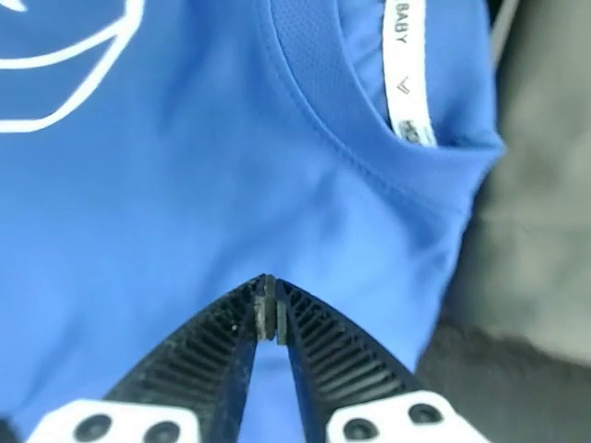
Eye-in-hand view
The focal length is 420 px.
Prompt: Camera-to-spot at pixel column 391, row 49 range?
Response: Its depth is about 15.0 cm.

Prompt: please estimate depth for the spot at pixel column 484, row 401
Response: Looks like 17.9 cm.

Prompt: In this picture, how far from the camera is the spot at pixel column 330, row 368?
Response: The spot at pixel column 330, row 368 sits about 9.2 cm away.

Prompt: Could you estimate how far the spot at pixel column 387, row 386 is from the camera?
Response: About 8.7 cm.

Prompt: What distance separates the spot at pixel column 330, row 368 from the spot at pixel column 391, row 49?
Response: Best guess: 11.4 cm.

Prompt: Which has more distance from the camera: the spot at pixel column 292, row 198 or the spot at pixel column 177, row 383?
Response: The more distant is the spot at pixel column 292, row 198.

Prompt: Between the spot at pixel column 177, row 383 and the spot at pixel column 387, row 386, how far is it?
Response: About 4.3 cm.

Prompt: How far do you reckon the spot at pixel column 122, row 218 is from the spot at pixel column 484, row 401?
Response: Around 16.5 cm.

